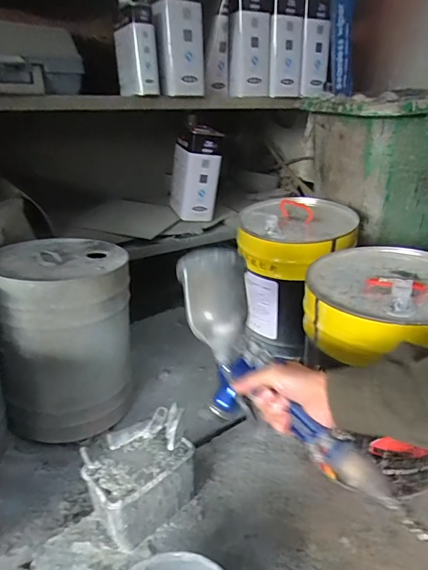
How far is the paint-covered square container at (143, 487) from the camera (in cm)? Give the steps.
Opposite edges: (89, 497), (194, 446)
Physical span ≈ 18.4 cm
Apparent span = sqrt((194 - 89)^2 + (497 - 446)^2) = 117 px
Focal length ≈ 420 px
Depth = focal length * physical span / apparent span = 420 * 18.4 / 117 = 66.1 cm
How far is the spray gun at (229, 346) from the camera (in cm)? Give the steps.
Opposite edges: (216, 247), (388, 507)
Physical span ≈ 40.3 cm
Apparent span = sqrt((388 - 216)^2 + (507 - 247)^2) = 312 px
Depth = focal length * physical span / apparent span = 420 * 40.3 / 312 = 54.2 cm
